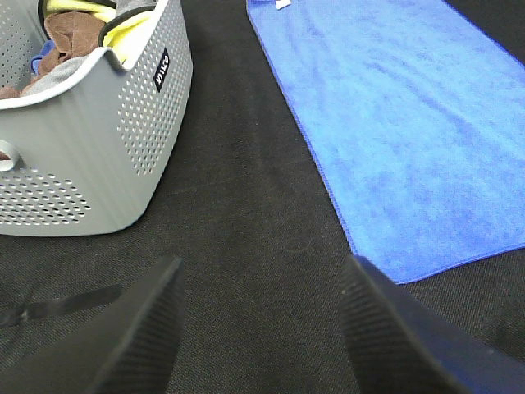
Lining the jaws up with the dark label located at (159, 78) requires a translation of 0.11 metres to the left and 0.02 metres up.
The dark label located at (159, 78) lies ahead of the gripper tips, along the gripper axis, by 0.36 metres.
